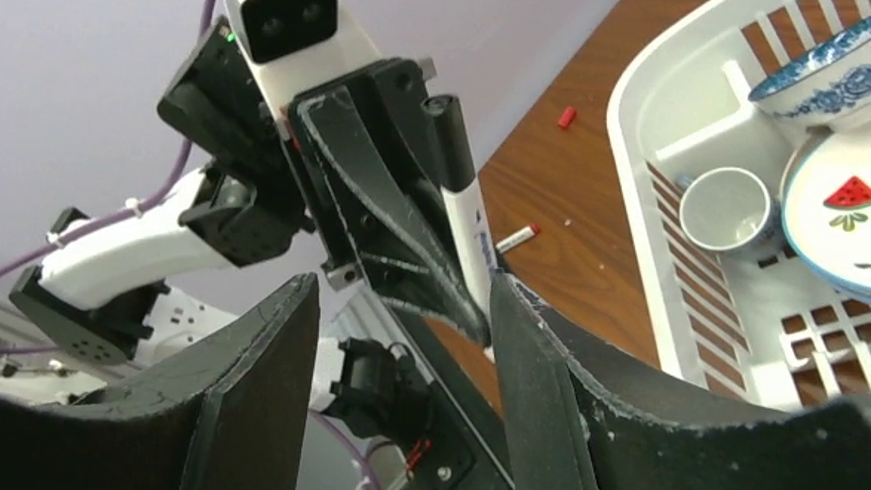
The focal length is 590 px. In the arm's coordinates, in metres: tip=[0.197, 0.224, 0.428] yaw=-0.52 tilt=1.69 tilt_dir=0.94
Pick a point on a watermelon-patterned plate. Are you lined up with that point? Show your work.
Watermelon-patterned plate: pixel (827, 207)
Spot straight below the gripper: below the picture
Gap right in the picture ~ 0.112 m
Gap up in the picture ~ 0.222 m
Picture right, in the arm's axes = (cos(yaw), sin(yaw)) = (cos(-0.52), sin(-0.52)) = (0.868, -0.497)
Picture up, in the arm's axes = (-sin(yaw), cos(yaw)) = (0.497, 0.868)
Move = gap right * picture right + gap up * picture up = 0.112 * (0.868, -0.497) + 0.222 * (0.497, 0.868) = (0.208, 0.137) m
New position = tip + move = (0.197, 0.224) + (0.208, 0.137) = (0.405, 0.361) m
Distance to move = sqrt(0.208**2 + 0.137**2) = 0.249 m
Lined up (within 0.02 m)? 0.249 >= 0.02, so no
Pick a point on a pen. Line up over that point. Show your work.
Pen: pixel (460, 189)
Spot straight below the gripper: below the picture
Gap right in the picture ~ 0.009 m
Gap up in the picture ~ 0.045 m
Picture right, in the arm's axes = (cos(yaw), sin(yaw)) = (cos(-0.52), sin(-0.52)) = (0.868, -0.497)
Picture up, in the arm's axes = (-sin(yaw), cos(yaw)) = (0.497, 0.868)
Move = gap right * picture right + gap up * picture up = 0.009 * (0.868, -0.497) + 0.045 * (0.497, 0.868) = (0.030, 0.035) m
New position = tip + move = (0.197, 0.224) + (0.030, 0.035) = (0.227, 0.259) m
Distance to move = sqrt(0.030**2 + 0.035**2) = 0.046 m
Lined up before the move (within 0.02 m)? 0.046 >= 0.02, so no
